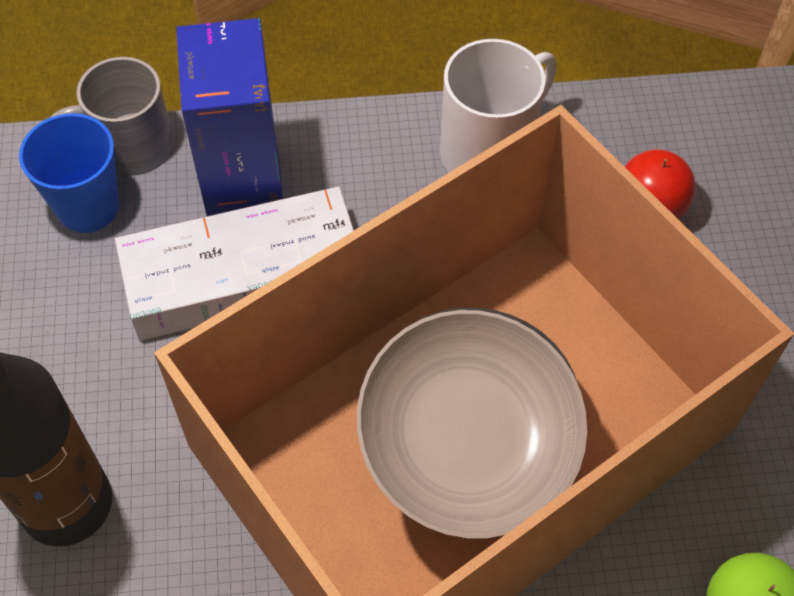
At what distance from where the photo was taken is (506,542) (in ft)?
2.591

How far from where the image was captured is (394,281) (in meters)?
1.003

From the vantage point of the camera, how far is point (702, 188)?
3.735ft

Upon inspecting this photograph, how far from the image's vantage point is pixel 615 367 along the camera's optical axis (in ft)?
3.414

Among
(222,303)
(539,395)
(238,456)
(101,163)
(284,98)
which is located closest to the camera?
(238,456)

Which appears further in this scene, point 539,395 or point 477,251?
point 477,251

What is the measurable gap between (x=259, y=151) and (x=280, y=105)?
16.9 cm

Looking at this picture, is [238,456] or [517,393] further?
[517,393]

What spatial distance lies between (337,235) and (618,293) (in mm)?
251

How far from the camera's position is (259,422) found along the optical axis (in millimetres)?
1013

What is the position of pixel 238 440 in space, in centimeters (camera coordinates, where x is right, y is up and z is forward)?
(-13.2, -11.9, 100.5)

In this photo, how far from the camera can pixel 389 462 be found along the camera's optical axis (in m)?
0.913

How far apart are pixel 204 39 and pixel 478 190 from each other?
26.3cm

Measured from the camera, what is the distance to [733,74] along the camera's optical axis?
120.9 cm

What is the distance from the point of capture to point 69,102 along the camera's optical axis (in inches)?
77.86

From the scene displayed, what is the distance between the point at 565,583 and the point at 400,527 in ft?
0.452

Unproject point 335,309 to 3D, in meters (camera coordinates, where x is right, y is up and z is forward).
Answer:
(-0.050, -0.009, 0.973)
